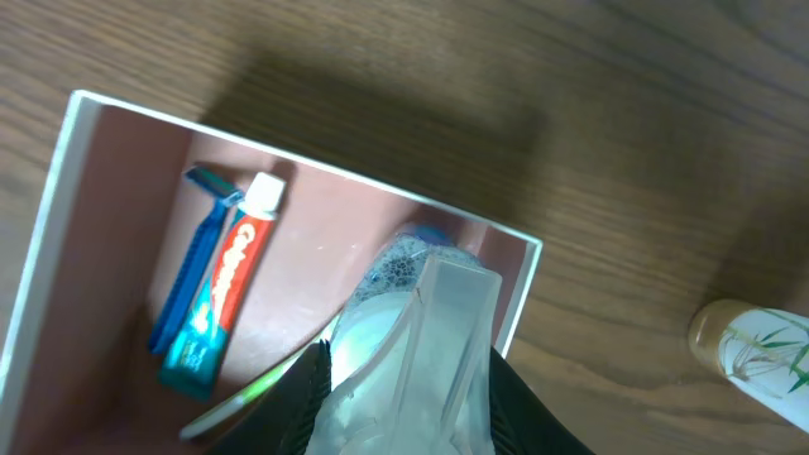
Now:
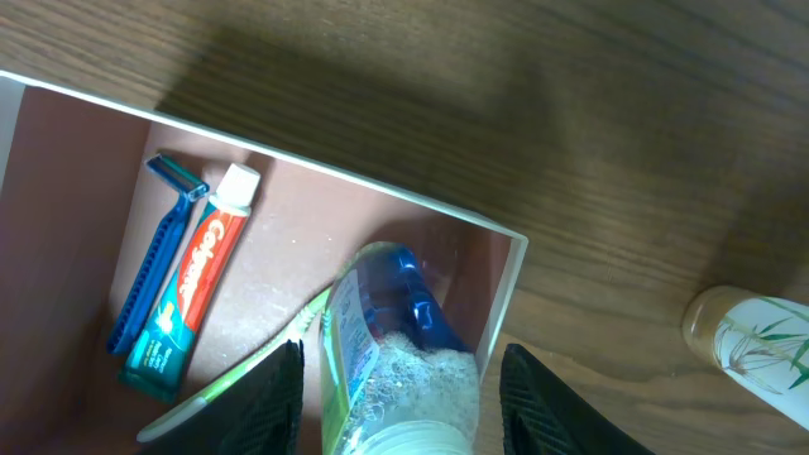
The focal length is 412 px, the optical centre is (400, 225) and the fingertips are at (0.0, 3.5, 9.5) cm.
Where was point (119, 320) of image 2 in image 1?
[159, 320]
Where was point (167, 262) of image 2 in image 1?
[203, 265]
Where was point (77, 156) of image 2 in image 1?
[135, 165]
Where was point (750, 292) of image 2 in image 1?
[752, 304]
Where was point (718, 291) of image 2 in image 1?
[722, 303]
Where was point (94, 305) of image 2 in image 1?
[133, 307]
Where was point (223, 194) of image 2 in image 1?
[250, 200]
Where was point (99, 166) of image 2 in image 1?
[149, 175]
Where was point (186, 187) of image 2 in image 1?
[222, 194]
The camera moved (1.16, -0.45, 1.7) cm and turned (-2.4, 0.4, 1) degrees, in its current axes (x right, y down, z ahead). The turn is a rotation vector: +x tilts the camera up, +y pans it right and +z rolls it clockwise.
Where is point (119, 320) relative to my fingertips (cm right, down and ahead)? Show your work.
In image 1: (159, 320)
Lens distortion: small
With the camera's turn undone = (159, 320) rotated by (2.4, -0.4, -1) degrees = (159, 307)
Shift in x = 159 − 119 = 40 px
Pixels from centre = 159 − 400 = -241 px
Depth = (focal length × move right − pixels from centre × move ahead) ÷ shift = (412 × 1.16 − (-241) × 1.7) ÷ 40 = (477.92 − (-409.7)) ÷ 40 = 887.62 ÷ 40 = 22.2 cm
Right of the camera ≈ -15.4 cm
Down from the camera ≈ 5.2 cm
Offset = (right, down, depth) − fingertips = (-15.4, 5.2, 22.2) − (0.0, 3.5, 9.5) = (-15.4, 1.7, 12.7) cm
Between the fingers? no
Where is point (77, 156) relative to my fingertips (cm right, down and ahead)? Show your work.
In image 1: (135, 165)
Lens distortion: small
With the camera's turn undone = (135, 165) rotated by (2.4, -0.4, -1) degrees = (128, 152)
Shift in x = 128 − 77 = 51 px
Pixels from centre = 128 − 400 = -272 px
Depth = (focal length × move right − pixels from centre × move ahead) ÷ shift = (412 × 1.16 − (-272) × 1.7) ÷ 51 = (477.92 − (-462.4)) ÷ 51 = 940.32 ÷ 51 = 18.4 cm
Right of the camera ≈ -14.6 cm
Down from the camera ≈ -3.1 cm
Offset = (right, down, depth) − fingertips = (-14.6, -3.1, 18.4) − (0.0, 3.5, 9.5) = (-14.6, -6.6, 8.9) cm
Between the fingers? no
